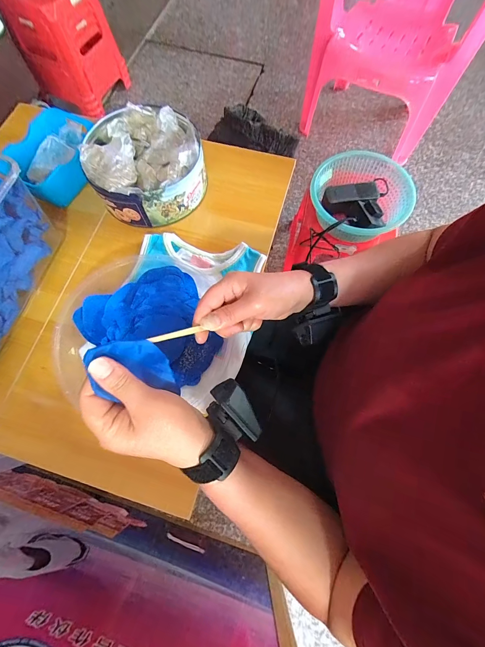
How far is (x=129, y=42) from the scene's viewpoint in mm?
1349

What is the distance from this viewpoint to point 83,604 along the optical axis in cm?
39.3

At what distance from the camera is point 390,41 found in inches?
36.91

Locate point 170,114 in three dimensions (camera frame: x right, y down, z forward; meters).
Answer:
(-0.117, -0.339, 0.465)

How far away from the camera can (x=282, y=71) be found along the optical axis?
4.005ft

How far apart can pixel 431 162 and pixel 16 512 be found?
162.2 centimetres

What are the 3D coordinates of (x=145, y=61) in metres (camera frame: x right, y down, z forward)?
(-0.416, -1.121, 1.227)

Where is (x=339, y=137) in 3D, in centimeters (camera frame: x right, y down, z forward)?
(38.9, -74.9, 115.3)

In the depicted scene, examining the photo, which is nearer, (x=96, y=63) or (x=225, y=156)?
(x=225, y=156)

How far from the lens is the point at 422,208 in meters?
1.034

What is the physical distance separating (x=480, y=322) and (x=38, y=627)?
1.823 ft

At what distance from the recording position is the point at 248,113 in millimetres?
924

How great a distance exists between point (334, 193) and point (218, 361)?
54.4 centimetres

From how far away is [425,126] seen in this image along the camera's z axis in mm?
1027

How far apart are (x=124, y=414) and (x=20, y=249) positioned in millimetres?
310

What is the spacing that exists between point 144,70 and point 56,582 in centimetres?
166.3

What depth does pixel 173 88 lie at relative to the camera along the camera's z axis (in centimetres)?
120.5

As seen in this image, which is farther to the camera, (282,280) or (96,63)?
(96,63)

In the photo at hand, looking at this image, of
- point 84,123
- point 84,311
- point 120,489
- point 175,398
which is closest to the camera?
point 175,398

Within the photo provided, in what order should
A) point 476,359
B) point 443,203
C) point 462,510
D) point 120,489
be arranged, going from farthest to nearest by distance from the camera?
point 443,203, point 120,489, point 476,359, point 462,510

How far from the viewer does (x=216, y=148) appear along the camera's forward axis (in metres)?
0.534

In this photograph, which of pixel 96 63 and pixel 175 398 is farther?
pixel 96 63

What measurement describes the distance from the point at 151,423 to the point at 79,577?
39.4cm
